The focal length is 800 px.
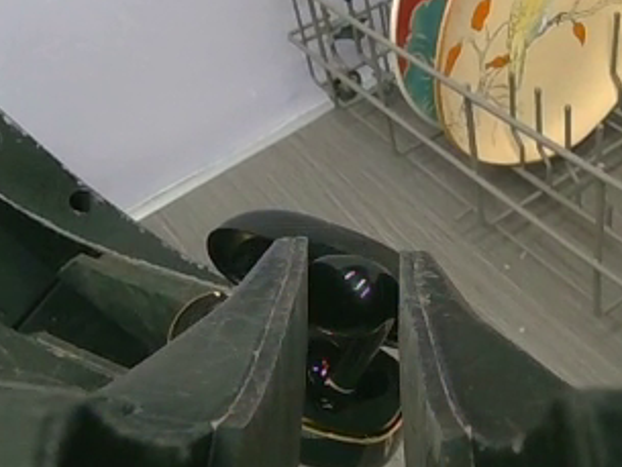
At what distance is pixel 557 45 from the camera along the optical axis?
57.1 centimetres

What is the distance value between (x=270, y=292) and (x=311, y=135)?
60.6 cm

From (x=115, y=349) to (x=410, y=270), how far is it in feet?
0.41

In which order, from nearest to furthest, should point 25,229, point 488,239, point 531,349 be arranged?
point 25,229 < point 531,349 < point 488,239

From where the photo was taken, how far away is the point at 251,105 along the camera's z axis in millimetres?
745

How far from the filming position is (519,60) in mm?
560

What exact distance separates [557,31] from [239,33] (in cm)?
28.1

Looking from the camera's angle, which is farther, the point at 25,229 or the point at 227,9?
the point at 227,9

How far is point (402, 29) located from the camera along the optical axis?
53.1 centimetres

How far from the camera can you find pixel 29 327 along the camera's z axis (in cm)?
22.2

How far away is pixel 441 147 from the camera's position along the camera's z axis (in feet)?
2.18

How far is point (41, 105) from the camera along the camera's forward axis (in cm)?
65.6

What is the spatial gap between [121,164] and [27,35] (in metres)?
0.14

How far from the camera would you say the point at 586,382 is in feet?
1.63

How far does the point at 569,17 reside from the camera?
0.56m

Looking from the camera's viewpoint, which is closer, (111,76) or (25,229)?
(25,229)

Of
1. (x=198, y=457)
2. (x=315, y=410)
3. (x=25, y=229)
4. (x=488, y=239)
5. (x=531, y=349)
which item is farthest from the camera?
(x=488, y=239)

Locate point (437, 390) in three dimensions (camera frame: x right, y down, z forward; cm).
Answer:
(1.3, 1.6, 8.5)

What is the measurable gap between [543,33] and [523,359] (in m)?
0.51

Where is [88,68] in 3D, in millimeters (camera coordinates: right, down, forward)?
(-181, -136, 657)

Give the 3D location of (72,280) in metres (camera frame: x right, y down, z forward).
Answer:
(-0.065, 0.013, 0.226)

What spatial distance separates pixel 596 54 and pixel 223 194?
1.067ft

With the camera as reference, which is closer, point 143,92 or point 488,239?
point 488,239
